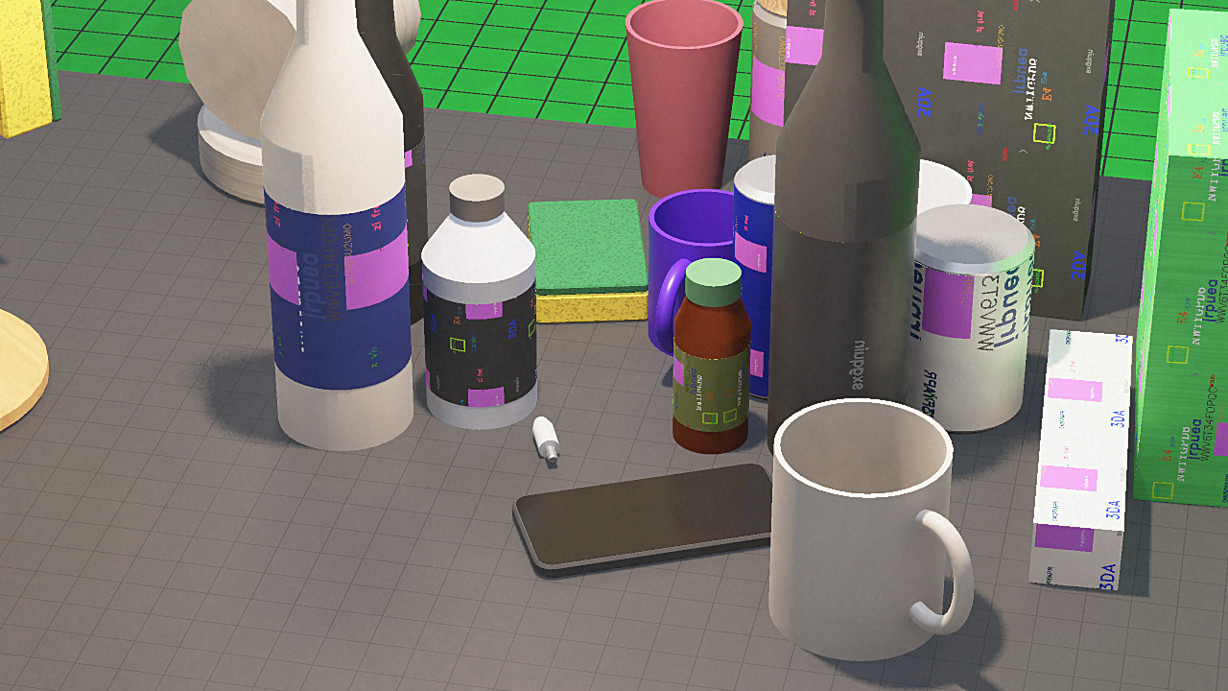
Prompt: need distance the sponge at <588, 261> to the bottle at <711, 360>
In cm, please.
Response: 18 centimetres

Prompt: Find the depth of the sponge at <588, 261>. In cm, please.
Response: 193 centimetres

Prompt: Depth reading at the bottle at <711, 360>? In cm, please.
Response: 177 centimetres

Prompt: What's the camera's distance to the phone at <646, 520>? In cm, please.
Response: 173 centimetres

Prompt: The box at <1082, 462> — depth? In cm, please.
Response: 172 centimetres

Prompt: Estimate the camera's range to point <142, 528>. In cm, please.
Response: 174 centimetres

